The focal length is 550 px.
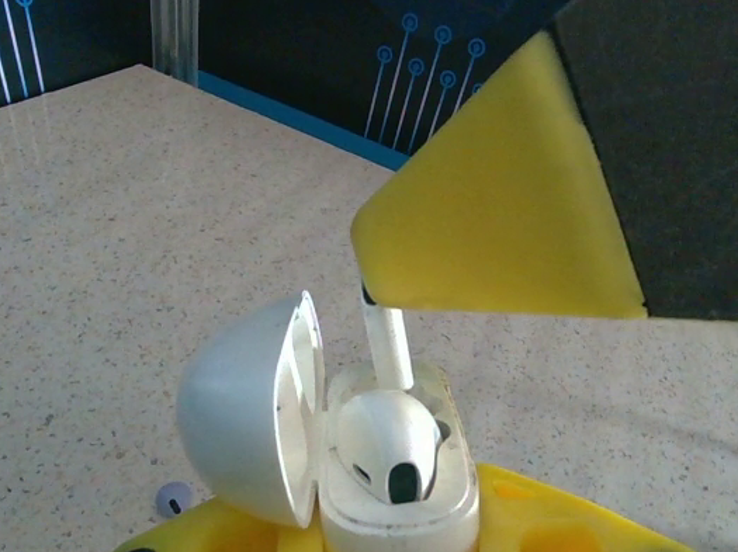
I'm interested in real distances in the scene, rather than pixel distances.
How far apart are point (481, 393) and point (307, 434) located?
315 millimetres

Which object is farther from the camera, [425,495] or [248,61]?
[248,61]

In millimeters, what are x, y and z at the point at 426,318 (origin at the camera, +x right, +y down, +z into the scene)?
(44, 32, 417)

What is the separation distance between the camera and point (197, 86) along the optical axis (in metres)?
0.687

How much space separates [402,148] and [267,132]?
0.153 meters

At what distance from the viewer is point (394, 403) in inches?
2.71

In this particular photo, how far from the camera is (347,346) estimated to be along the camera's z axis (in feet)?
1.240

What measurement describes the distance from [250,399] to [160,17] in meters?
0.689

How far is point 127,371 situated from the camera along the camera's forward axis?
32.7 cm

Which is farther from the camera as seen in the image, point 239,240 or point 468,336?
point 239,240

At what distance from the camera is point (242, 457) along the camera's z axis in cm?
6.0

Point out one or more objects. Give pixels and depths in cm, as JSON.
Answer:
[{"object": "open charging case", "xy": [398, 534], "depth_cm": 5.9}]

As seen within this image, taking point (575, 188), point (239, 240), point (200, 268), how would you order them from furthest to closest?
point (239, 240) → point (200, 268) → point (575, 188)

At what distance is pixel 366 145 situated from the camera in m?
0.638

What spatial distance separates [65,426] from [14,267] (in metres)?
0.137

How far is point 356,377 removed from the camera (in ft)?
0.297

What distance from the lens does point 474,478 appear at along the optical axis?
0.220 ft

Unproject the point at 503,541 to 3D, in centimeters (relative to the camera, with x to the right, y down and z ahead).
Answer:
(1.6, 3.1, 6.3)
